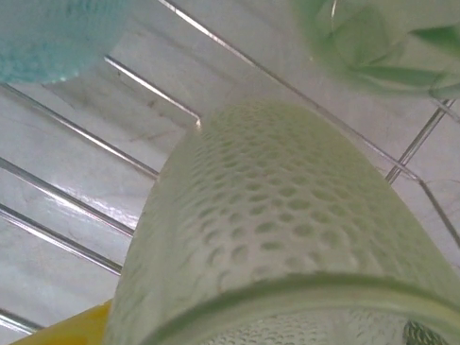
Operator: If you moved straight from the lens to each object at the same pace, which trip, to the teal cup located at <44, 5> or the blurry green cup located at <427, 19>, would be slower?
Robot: the blurry green cup
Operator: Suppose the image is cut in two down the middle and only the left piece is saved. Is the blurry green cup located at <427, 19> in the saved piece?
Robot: no
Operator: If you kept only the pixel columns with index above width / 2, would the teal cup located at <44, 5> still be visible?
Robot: no
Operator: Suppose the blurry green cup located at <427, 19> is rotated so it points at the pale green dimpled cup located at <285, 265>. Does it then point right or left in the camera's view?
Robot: left
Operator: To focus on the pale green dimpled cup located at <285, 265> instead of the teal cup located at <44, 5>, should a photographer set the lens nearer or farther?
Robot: nearer
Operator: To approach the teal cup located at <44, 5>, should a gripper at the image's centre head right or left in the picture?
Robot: left
